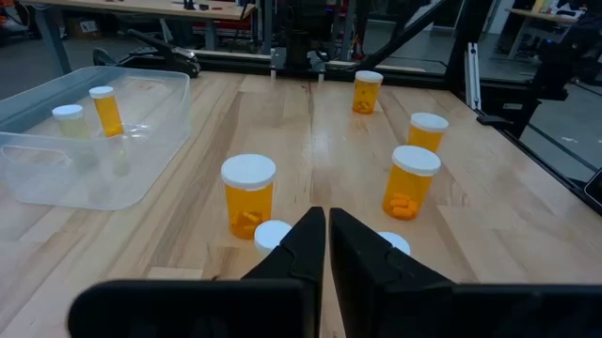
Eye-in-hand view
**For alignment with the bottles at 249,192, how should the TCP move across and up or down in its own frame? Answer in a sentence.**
Shift 2.2 inches to the left and 1.8 inches down.

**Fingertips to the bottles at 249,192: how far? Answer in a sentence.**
I estimate 6.0 inches.

